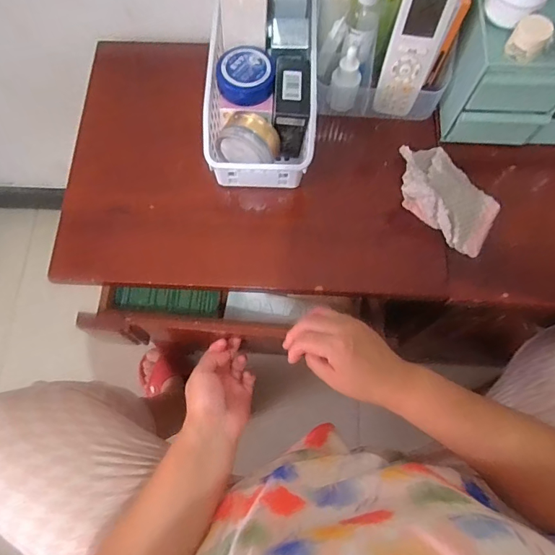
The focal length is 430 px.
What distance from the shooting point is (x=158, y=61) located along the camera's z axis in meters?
0.592

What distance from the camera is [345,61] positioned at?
540 mm

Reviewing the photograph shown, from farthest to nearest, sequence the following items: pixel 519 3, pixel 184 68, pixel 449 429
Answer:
pixel 184 68, pixel 519 3, pixel 449 429

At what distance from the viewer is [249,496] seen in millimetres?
414

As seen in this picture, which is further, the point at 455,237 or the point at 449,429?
the point at 455,237

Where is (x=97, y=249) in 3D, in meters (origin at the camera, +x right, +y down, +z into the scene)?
(-0.217, -0.033, 0.507)

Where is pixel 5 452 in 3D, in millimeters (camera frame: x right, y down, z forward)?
(-283, 182, 417)

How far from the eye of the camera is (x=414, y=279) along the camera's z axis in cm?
50.6

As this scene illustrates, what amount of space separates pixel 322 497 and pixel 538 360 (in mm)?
330

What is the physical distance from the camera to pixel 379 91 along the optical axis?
0.552 meters

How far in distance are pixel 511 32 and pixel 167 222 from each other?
0.422 metres

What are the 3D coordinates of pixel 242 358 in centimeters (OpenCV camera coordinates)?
(-4.4, 9.9, 51.8)

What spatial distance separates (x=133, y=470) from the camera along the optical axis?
460mm

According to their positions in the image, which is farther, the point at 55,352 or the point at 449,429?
the point at 55,352

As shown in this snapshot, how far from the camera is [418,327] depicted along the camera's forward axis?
0.780 metres

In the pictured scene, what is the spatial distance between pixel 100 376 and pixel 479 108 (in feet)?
2.785

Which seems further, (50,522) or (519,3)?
(519,3)

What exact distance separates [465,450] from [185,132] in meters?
0.481

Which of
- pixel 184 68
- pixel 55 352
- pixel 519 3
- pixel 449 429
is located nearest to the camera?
pixel 449 429

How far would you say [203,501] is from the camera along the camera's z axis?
39.4 cm

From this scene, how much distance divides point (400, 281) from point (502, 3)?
0.297 metres

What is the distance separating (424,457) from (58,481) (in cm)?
42.4

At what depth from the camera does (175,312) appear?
0.562 meters
